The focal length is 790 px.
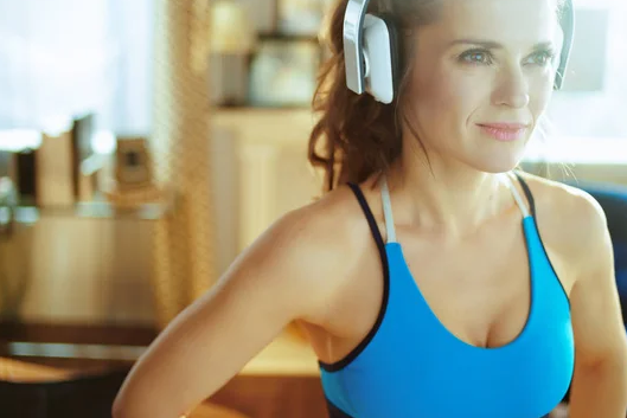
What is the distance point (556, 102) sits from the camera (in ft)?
2.19

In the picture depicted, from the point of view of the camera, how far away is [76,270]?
321 centimetres

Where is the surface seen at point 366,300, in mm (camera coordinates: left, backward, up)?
(-44, -646, -75)

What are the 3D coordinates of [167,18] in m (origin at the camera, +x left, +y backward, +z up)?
(0.52, -2.81, 0.68)

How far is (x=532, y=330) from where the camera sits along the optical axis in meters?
0.65

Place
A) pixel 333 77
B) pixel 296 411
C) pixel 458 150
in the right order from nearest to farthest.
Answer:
pixel 458 150 → pixel 333 77 → pixel 296 411

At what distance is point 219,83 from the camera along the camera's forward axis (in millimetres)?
3142

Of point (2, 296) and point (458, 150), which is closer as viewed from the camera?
point (458, 150)

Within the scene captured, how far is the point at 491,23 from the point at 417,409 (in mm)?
312

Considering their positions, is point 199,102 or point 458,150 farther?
point 199,102

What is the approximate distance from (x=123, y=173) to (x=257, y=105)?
0.56 m

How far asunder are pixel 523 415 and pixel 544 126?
0.24 m

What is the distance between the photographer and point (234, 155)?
317cm

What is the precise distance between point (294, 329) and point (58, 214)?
962 mm

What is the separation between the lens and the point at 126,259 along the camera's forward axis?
3.21 meters

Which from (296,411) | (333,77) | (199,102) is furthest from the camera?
(199,102)

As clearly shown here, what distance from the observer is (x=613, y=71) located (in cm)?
225

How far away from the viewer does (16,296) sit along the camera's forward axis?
319 cm

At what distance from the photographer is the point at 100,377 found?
1.18 meters

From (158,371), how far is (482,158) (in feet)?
0.96

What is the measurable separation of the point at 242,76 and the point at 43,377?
186cm

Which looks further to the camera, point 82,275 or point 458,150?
point 82,275

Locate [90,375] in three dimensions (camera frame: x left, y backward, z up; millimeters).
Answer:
(338, -1197, -254)
